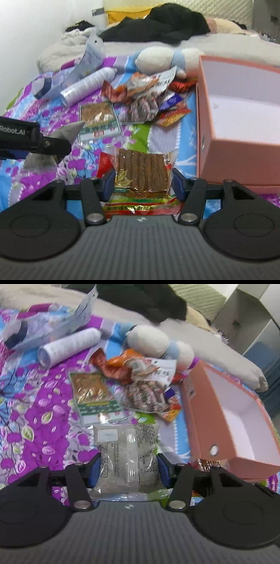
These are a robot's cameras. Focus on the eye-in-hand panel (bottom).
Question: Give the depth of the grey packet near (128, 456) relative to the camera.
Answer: Somewhere near 0.145 metres.

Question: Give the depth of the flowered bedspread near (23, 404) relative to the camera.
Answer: Somewhere near 0.239 metres.

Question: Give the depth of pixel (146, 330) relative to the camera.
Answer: Somewhere near 0.432 metres.

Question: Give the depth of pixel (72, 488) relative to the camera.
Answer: Somewhere near 0.071 metres.

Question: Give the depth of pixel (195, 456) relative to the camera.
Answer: Somewhere near 0.345 metres.

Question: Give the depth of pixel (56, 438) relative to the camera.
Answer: Somewhere near 0.244 metres.

